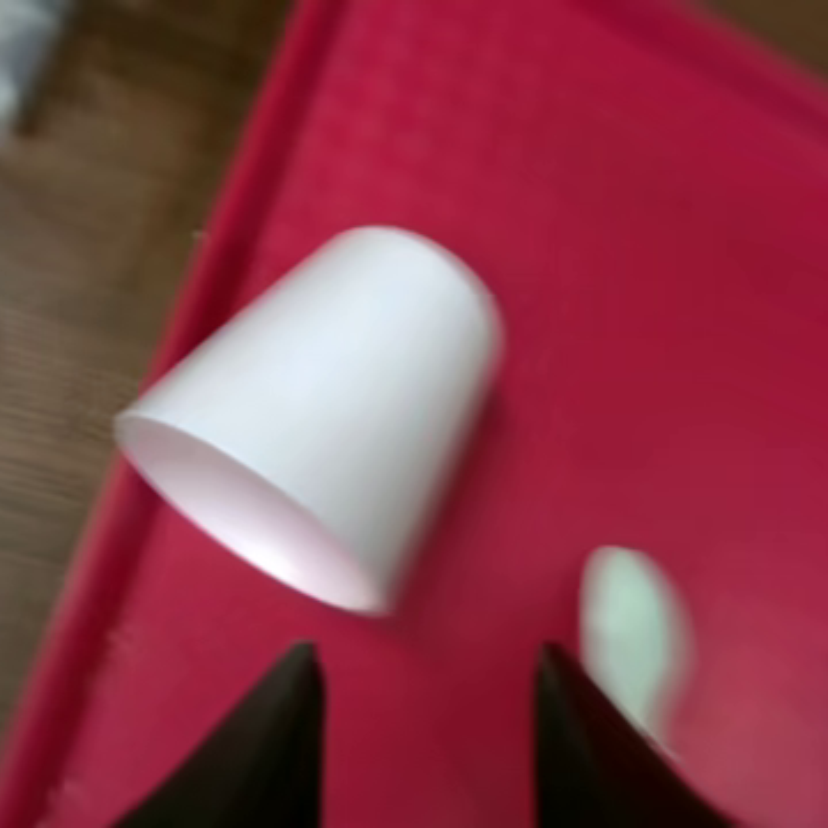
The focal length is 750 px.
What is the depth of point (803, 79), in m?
0.353
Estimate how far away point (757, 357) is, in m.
0.302
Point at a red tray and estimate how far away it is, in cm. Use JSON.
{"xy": [700, 221], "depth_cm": 30.7}
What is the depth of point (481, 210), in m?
0.271
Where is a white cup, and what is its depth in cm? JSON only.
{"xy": [290, 438], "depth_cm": 15.7}
